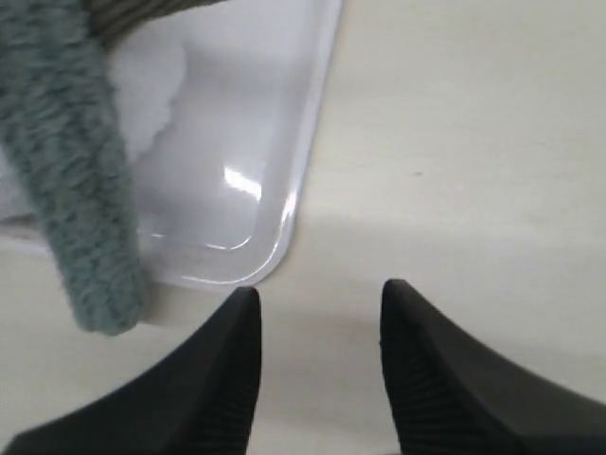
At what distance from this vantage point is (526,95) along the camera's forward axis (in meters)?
0.232

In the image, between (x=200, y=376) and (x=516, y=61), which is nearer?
(x=200, y=376)

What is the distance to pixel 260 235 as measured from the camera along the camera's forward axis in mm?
231

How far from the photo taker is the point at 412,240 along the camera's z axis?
0.752ft

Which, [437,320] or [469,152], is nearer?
[437,320]

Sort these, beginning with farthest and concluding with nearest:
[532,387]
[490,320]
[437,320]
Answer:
[490,320] → [437,320] → [532,387]

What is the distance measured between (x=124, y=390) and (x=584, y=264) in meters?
0.224

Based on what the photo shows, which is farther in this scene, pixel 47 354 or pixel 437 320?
pixel 47 354

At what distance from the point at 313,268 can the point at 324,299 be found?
0.016 metres

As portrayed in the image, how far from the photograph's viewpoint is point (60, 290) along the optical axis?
23.3 centimetres

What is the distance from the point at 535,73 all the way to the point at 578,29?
0.031 meters

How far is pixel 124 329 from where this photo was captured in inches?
7.63

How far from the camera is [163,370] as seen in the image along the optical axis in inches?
3.05

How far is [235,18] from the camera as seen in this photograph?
0.770ft

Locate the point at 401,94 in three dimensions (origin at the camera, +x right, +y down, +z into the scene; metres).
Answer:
(0.050, -0.057, 0.234)

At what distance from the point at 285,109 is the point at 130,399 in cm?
18.4

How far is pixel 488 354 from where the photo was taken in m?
0.080

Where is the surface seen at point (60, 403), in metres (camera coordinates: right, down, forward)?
(-0.118, 0.095, 0.230)

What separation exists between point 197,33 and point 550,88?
0.177 meters

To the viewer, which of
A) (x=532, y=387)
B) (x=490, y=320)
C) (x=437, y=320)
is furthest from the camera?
(x=490, y=320)

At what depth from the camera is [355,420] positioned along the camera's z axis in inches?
8.85

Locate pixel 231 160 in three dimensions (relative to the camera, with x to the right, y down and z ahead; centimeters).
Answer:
(-3.5, -2.4, 23.4)

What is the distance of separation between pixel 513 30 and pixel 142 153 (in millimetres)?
195
